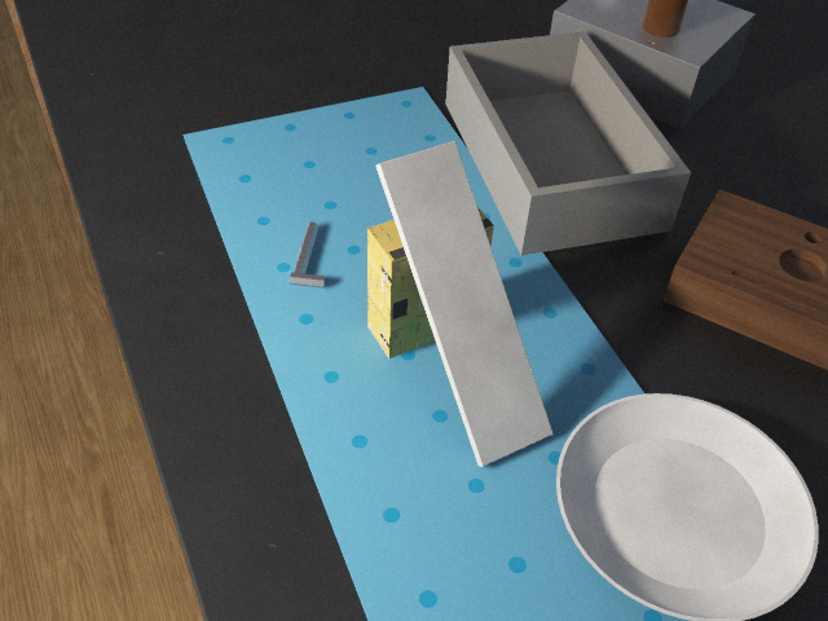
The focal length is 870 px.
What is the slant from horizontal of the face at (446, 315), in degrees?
~43 deg.
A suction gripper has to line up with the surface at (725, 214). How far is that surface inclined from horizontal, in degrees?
~0 deg.
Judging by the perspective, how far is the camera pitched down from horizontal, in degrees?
~47 deg.
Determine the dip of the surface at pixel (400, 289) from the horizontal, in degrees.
~90 deg.
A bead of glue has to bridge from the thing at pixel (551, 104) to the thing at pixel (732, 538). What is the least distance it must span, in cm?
~14.8 centimetres.
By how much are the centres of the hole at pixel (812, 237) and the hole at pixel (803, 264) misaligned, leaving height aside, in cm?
~3.2 centimetres.
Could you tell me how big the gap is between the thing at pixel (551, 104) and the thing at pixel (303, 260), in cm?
~13.9 centimetres.
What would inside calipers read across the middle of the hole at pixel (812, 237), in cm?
~1.2 centimetres.
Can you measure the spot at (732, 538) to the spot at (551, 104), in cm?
~42.2 centimetres.
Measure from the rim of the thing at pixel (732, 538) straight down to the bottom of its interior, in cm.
~1.3 centimetres.
